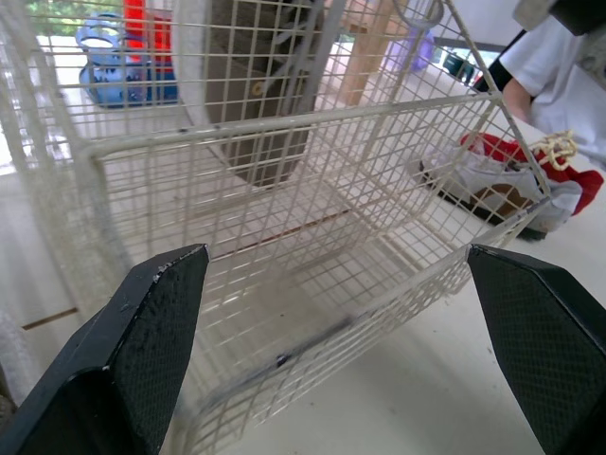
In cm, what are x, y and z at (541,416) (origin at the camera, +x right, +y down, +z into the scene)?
(4.4, 3.5, 6.9)

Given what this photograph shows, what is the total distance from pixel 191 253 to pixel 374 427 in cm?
17.8

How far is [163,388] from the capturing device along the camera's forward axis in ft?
0.232

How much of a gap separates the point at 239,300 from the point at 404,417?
0.129m

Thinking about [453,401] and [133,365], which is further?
[453,401]

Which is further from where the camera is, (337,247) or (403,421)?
(337,247)

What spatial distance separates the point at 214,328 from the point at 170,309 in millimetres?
176

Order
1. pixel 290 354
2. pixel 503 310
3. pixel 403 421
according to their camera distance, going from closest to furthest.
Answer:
1. pixel 503 310
2. pixel 290 354
3. pixel 403 421

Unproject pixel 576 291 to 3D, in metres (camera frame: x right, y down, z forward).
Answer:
(0.051, 0.012, 0.070)

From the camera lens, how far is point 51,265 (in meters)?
0.246

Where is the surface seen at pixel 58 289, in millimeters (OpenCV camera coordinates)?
(-157, 40, 234)

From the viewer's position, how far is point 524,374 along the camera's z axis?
0.247 ft

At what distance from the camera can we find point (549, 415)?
67 mm

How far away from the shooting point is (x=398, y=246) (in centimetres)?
34.3

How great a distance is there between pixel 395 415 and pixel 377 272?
0.393ft

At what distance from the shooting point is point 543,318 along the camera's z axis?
0.232 feet

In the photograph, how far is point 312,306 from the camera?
27.3 cm

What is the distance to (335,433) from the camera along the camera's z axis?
8.05 inches

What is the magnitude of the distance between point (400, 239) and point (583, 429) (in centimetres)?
29.1

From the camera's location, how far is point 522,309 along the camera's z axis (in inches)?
3.06

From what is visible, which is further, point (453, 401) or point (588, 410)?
point (453, 401)

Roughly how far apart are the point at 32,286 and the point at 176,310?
21.1 centimetres

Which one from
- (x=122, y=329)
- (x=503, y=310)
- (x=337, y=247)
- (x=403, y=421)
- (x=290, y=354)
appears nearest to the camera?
(x=122, y=329)
